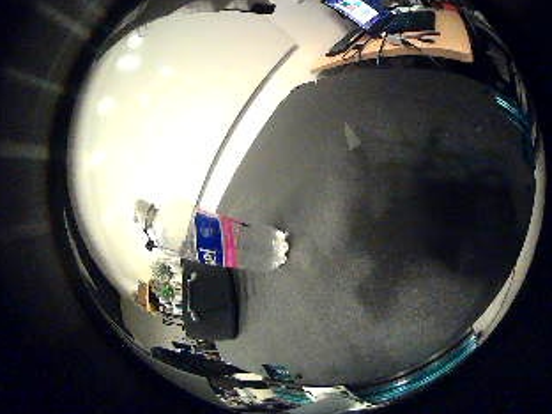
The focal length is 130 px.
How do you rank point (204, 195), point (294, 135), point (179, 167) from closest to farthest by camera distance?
point (294, 135)
point (179, 167)
point (204, 195)

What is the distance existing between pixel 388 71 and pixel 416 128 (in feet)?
0.57

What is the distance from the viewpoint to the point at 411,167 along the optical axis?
0.300ft

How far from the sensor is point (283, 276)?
0.701ft

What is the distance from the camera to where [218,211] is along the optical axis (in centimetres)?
88.0

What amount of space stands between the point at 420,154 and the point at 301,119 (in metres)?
0.33

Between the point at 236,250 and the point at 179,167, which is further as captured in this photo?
the point at 179,167

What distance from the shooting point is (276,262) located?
0.21 m

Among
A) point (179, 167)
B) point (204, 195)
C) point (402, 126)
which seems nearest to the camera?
point (402, 126)

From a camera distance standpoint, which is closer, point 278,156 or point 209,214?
point 209,214

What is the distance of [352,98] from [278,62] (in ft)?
2.23

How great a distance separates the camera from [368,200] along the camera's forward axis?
13.1 centimetres

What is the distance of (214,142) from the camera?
0.72 metres

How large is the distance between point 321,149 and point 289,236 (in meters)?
0.17

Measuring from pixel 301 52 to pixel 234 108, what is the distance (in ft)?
1.81

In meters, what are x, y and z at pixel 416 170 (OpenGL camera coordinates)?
(0.140, 0.028, -0.086)

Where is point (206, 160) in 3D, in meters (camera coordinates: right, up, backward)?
(-0.447, 0.269, -0.772)

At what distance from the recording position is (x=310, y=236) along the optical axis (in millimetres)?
192

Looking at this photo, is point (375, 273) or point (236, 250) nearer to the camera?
point (375, 273)

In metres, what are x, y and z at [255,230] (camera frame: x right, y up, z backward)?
(-0.029, -0.034, -0.196)

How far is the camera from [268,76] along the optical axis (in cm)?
53.9

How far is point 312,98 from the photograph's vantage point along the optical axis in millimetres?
326

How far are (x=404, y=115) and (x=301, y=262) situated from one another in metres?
0.25
